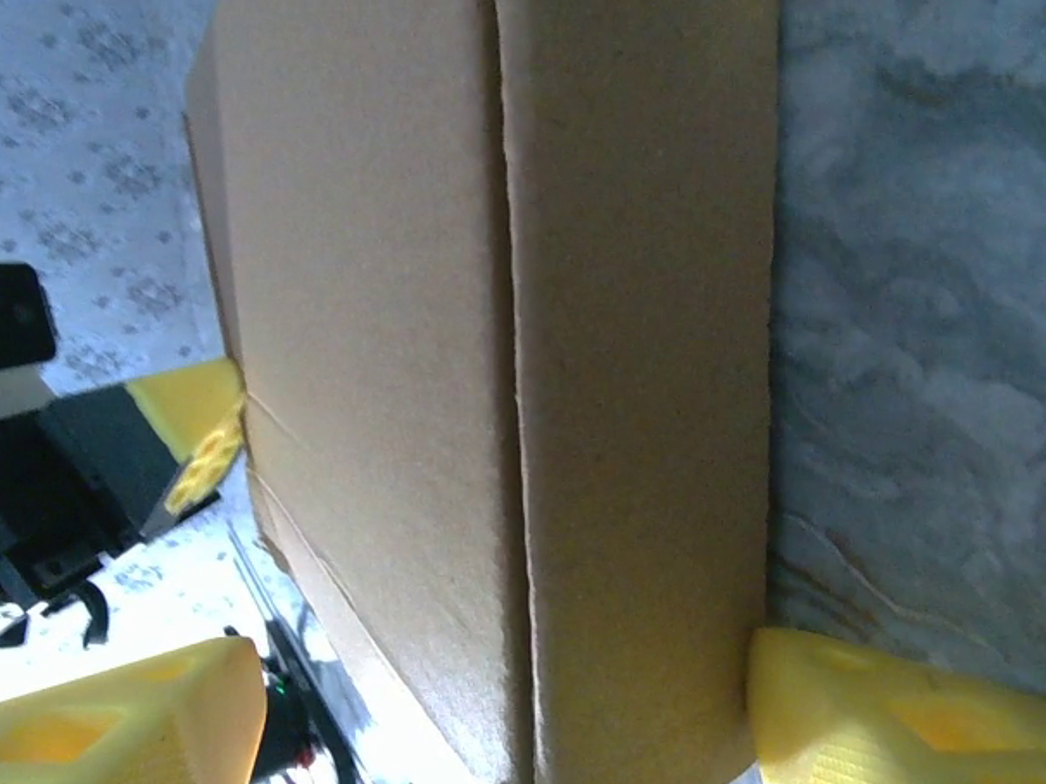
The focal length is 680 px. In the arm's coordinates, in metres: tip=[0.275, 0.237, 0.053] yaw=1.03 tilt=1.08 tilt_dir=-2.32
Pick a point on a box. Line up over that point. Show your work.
Box: at (487, 211)
Spot straight below the gripper: (503, 665)
Offset right in the image ≈ 0.001 m
Offset up in the image ≈ 0.060 m
Image right, in the arm's axes = (cos(yaw), sin(yaw)) = (cos(1.03), sin(1.03)) = (0.515, 0.857)
Image up, in the arm's axes = (-sin(yaw), cos(yaw)) = (-0.857, 0.515)
Move = offset right × image right + offset up × image up = 0.001 × (0.515, 0.857) + 0.060 × (-0.857, 0.515) = (-0.051, 0.032) m
Goal = tip + move = (0.275, 0.237) + (-0.051, 0.032) = (0.224, 0.269) m
Length of the move = √((-0.051)² + 0.032²) = 0.060 m
Lined up before moving (within 0.02 m)? 0.060 ≥ 0.02, so no
